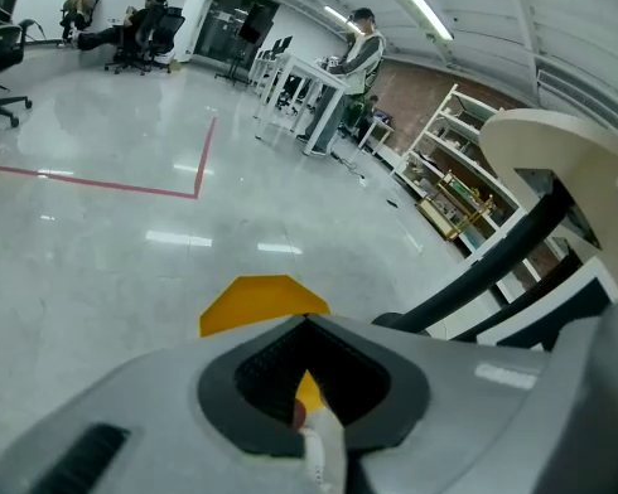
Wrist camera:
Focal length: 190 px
Query: Give the depth of the point at column 433, row 159 relative to the camera.
Result: Approximately 9.8 feet
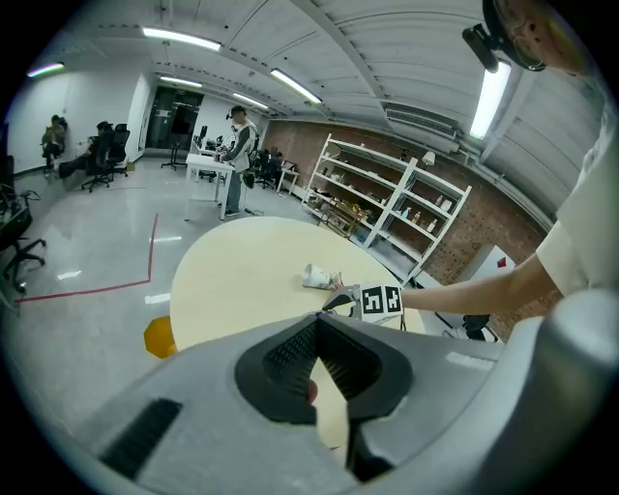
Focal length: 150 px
Query: Give the depth of the point at column 409, row 316 relative to the camera.
Result: Approximately 1.7 feet
